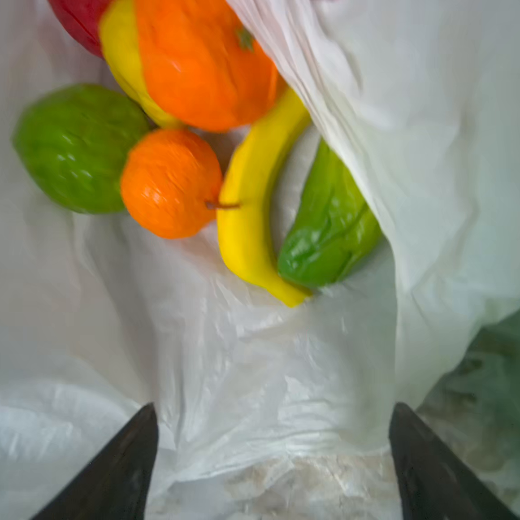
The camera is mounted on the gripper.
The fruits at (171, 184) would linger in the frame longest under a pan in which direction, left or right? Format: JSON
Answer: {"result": "left"}
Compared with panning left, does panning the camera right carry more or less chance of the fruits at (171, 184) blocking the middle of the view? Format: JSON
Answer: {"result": "less"}
